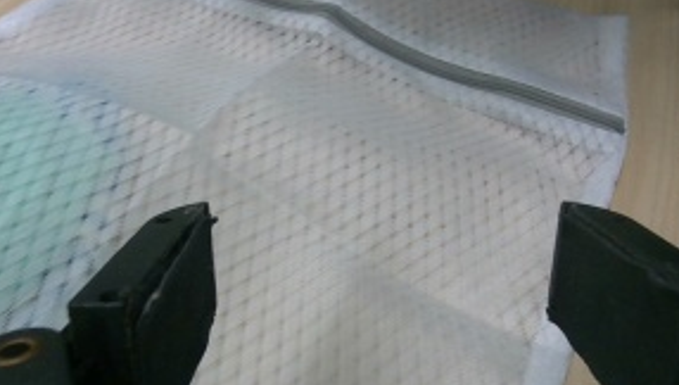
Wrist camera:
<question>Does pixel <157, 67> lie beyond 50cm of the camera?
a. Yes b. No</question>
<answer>b. No</answer>
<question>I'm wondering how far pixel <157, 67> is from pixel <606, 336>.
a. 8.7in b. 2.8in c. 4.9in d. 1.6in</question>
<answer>a. 8.7in</answer>
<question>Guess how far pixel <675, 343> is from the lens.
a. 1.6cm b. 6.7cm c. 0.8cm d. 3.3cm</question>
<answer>b. 6.7cm</answer>
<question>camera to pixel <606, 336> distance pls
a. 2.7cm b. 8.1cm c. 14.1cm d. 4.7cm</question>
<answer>b. 8.1cm</answer>
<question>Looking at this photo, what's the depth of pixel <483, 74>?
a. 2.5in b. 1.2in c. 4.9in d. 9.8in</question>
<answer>d. 9.8in</answer>
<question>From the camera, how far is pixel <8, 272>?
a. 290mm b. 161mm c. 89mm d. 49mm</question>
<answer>b. 161mm</answer>
